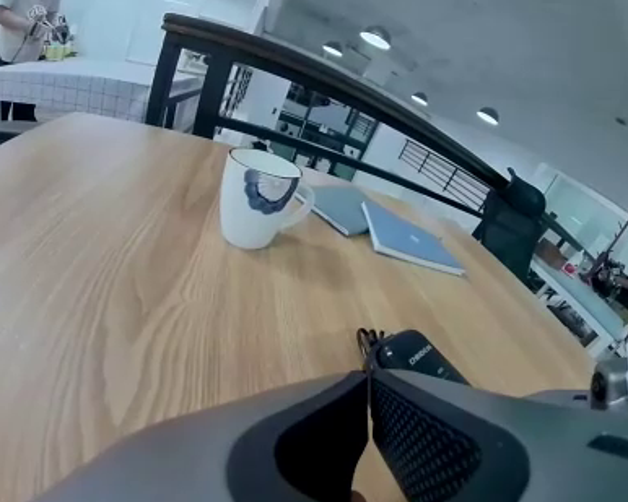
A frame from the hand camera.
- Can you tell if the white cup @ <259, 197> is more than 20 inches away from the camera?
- No
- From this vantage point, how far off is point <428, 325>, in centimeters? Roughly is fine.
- Approximately 27 centimeters
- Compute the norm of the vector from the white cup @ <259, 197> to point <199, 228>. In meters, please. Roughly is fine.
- Approximately 0.09 meters
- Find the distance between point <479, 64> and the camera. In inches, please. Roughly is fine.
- Approximately 124 inches
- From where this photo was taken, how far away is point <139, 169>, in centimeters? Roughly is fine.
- Approximately 32 centimeters
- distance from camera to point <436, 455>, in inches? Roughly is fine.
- Approximately 2 inches
